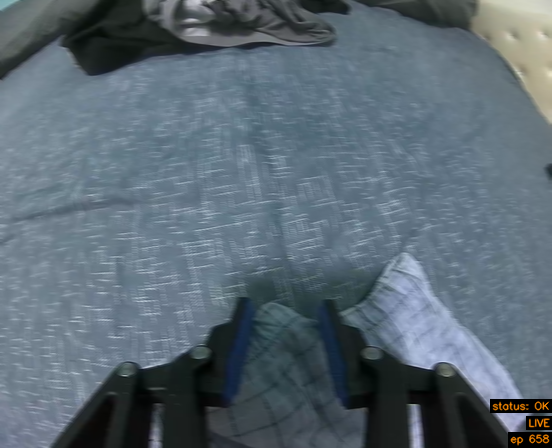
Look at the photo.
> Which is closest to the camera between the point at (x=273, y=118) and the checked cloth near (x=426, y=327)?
Should be the checked cloth near (x=426, y=327).
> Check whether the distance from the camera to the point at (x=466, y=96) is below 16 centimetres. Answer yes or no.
no
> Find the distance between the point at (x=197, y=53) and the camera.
I'd say 25.1 centimetres.
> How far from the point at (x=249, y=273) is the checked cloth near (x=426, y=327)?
My estimate is 11.8 centimetres.
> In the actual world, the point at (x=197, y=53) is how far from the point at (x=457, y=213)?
Best guess: 34.0 centimetres.
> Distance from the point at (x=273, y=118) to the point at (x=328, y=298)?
They're about 15.3 centimetres apart.
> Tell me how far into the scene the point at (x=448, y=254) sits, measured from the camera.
16.7 centimetres or so.
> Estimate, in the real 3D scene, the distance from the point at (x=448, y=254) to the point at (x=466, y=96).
About 33.3 centimetres.
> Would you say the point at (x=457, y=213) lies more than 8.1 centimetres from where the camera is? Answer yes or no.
yes
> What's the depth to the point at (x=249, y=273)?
Depth: 14.6 centimetres.
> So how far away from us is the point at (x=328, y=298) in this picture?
That's 14.4 centimetres.
